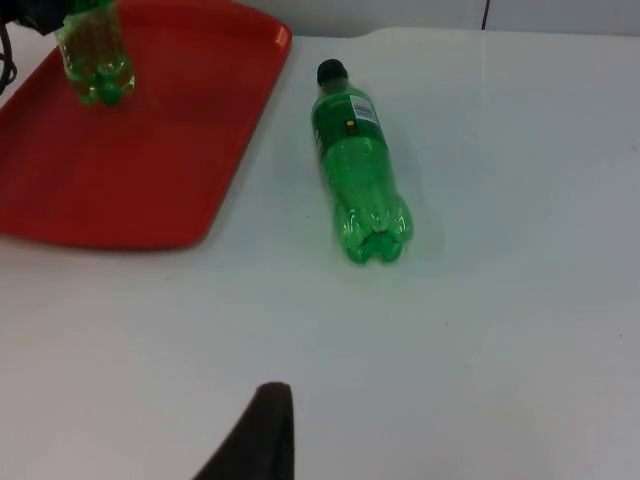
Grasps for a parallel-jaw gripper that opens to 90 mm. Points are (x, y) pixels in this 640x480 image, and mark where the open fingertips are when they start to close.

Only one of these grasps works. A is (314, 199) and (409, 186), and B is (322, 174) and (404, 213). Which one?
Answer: A

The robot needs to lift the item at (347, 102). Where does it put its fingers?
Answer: [[311, 176], [401, 164]]

